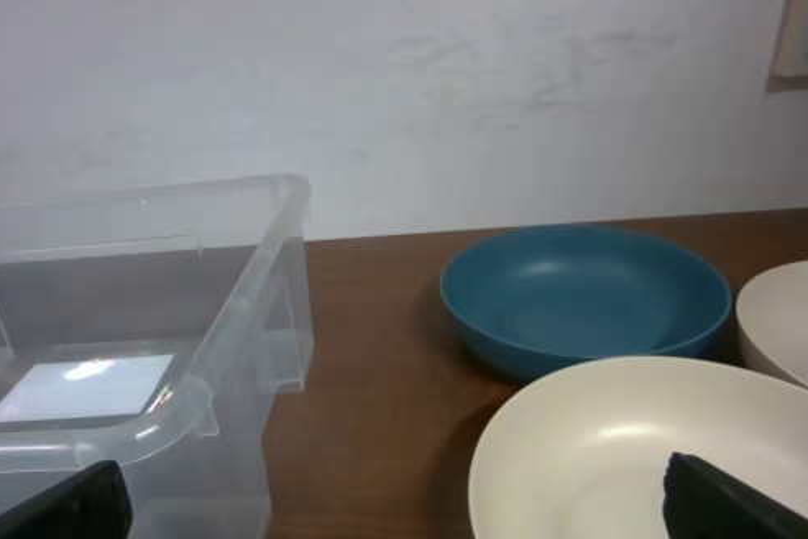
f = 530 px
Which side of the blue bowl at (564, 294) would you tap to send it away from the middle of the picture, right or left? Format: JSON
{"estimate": "left"}
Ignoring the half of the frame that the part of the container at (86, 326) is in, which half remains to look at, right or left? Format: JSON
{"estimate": "right"}
